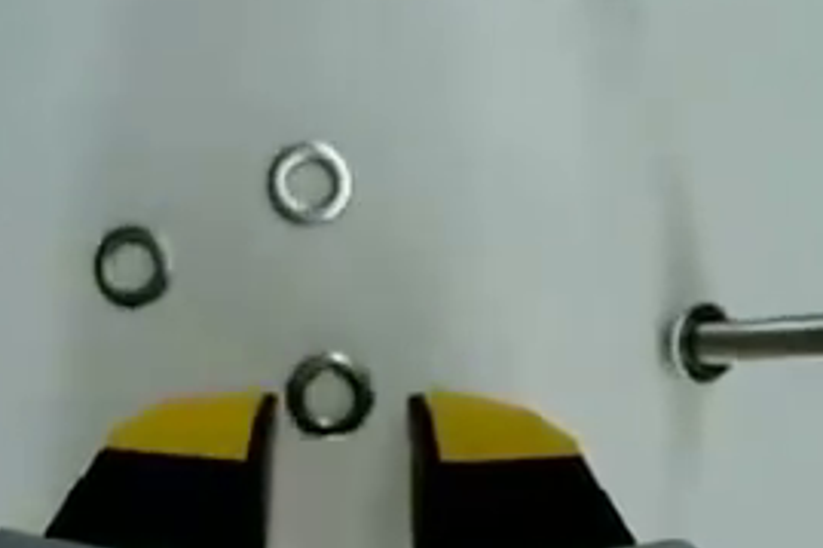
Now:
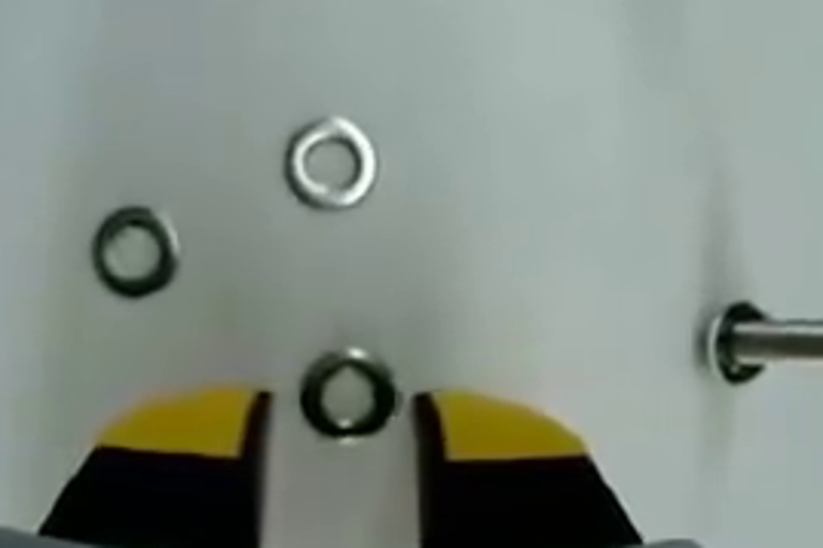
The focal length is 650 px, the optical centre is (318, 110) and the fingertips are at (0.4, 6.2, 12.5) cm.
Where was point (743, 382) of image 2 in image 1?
[710, 380]
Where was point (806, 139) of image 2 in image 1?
[767, 148]
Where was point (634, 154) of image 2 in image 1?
[597, 168]
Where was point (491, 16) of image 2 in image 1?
[459, 43]
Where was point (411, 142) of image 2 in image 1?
[386, 161]
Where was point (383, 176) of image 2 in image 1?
[359, 192]
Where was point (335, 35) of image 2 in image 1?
[313, 64]
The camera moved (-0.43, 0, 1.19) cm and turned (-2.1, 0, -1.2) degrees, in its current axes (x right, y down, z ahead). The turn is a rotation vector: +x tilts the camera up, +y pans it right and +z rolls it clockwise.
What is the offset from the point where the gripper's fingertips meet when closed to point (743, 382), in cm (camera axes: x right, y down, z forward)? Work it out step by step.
Same point in image 1: (710, 380)
Lens distortion: too large to triangulate
Depth by eye: about 11.4 cm
Right of the camera: about 9.6 cm
Down from the camera: about 6.1 cm
Offset = (right, down, depth) - fingertips = (9.6, 6.1, 11.4) - (0.4, 6.2, 12.5) = (9.2, -0.1, -1.1) cm
If I closed now, would that point be between the fingertips? no
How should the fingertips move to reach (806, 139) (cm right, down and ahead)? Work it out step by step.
Same point in image 1: (767, 148)
Lens distortion: too large to triangulate
Depth by eye: about 13.2 cm
Right of the camera: about 12.5 cm
Down from the camera: about 0.7 cm
Offset = (right, down, depth) - fingertips = (12.5, 0.7, 13.2) - (0.4, 6.2, 12.5) = (12.1, -5.5, 0.7) cm
If I closed now, would that point be between the fingertips? no
